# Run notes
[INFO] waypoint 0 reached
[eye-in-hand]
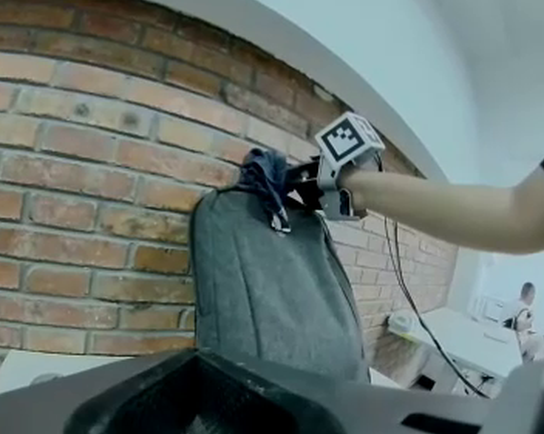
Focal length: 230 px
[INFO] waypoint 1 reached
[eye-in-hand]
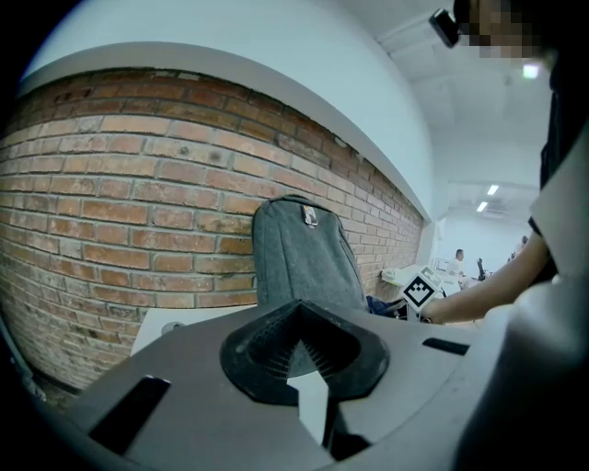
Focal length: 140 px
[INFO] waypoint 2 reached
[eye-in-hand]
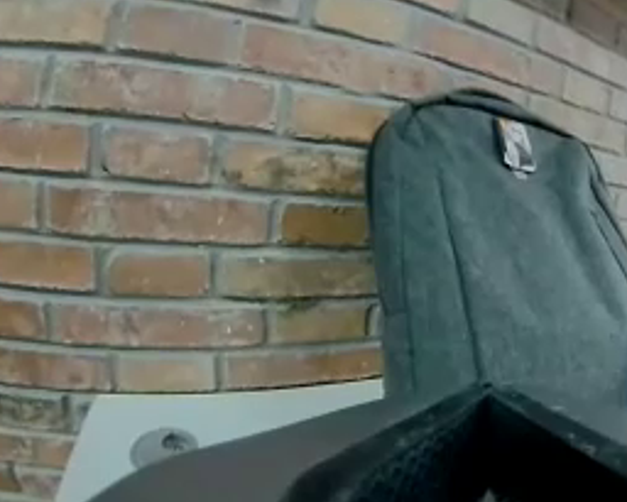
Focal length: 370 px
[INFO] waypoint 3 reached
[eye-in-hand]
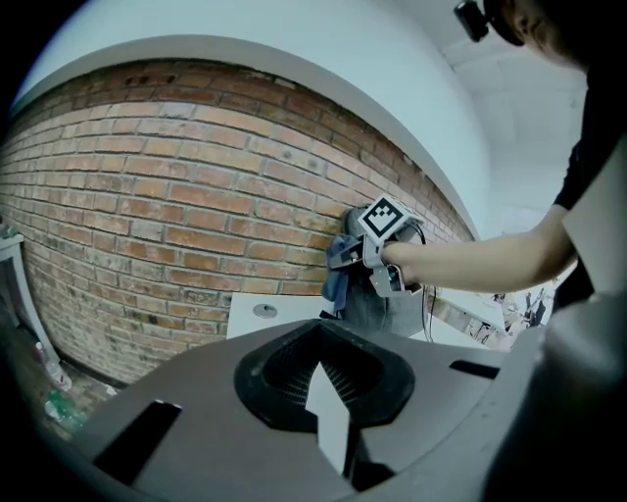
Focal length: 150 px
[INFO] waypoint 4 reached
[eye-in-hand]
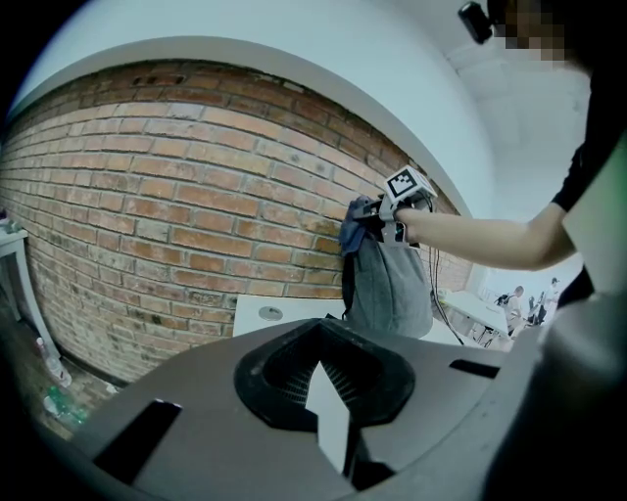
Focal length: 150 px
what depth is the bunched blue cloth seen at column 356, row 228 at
I'd say 382 millimeters.
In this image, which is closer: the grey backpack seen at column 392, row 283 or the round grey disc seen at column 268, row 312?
The grey backpack.
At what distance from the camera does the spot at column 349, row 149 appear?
That's 452 millimeters.
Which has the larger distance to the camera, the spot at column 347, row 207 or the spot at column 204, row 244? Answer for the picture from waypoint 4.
The farther one is the spot at column 347, row 207.
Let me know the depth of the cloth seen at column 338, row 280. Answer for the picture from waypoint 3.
Looks like 311 millimeters.
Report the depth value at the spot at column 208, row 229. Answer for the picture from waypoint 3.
Around 349 millimeters.
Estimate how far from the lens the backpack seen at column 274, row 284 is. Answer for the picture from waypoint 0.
It's 303 millimeters away.
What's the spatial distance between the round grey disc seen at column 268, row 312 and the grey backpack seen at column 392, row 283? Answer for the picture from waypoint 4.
My estimate is 327 millimeters.
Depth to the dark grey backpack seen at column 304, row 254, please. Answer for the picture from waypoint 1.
Approximately 296 millimeters.
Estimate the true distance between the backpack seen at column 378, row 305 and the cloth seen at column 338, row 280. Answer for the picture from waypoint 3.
Somewhere around 105 millimeters.
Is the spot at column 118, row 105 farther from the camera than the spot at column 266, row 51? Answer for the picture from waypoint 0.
No
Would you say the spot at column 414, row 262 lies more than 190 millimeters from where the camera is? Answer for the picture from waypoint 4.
Yes
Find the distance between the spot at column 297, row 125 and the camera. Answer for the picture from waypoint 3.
Looks like 374 millimeters.
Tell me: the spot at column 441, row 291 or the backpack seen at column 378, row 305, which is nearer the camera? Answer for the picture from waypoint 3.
It's the backpack seen at column 378, row 305.
